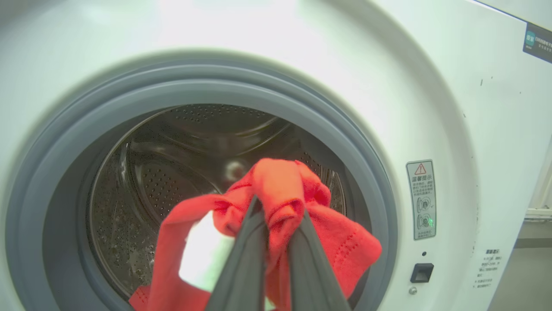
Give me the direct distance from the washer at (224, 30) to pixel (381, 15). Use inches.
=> Roughly 4.3 inches in a straight line.
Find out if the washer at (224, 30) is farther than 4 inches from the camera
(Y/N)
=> Y
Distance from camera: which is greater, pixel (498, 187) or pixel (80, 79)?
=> Pixel (498, 187) is further away.
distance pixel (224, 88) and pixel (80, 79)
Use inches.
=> Somewhere around 4.0 inches.
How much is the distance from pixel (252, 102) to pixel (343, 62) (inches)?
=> Somewhere around 3.0 inches.
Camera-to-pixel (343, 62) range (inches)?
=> That's 6.3 inches.
